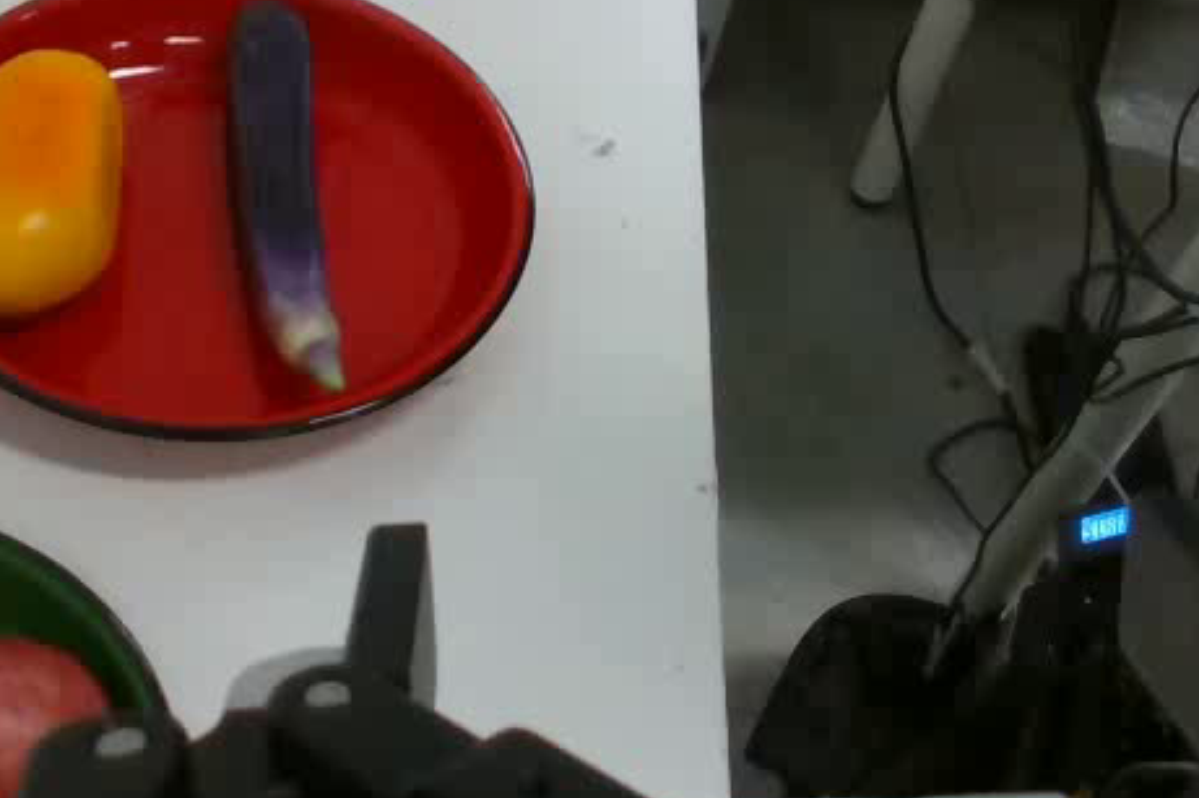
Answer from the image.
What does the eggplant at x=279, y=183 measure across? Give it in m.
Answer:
Around 0.033 metres, I'd say.
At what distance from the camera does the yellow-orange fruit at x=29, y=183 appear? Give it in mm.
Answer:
Approximately 568 millimetres.
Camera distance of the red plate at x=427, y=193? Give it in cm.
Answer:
It's 65.2 centimetres away.
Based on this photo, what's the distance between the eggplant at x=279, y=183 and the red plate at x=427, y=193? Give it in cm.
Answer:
Around 7.5 centimetres.
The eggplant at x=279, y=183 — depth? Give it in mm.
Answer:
About 599 millimetres from the camera.
